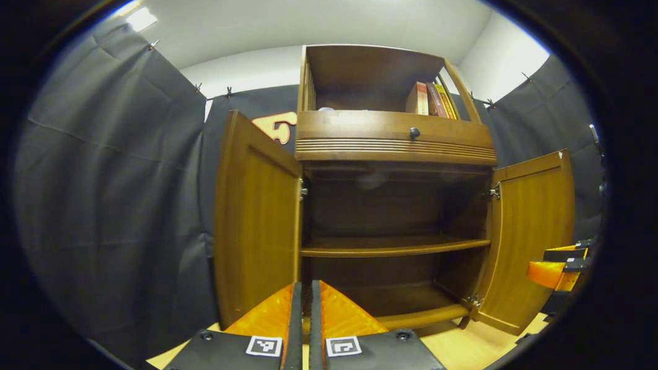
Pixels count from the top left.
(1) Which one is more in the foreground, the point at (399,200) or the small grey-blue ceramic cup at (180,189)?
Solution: can't see any small grey-blue ceramic cup
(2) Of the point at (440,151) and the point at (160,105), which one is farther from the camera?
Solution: point at (160,105)
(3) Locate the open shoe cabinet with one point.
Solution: (394,147)
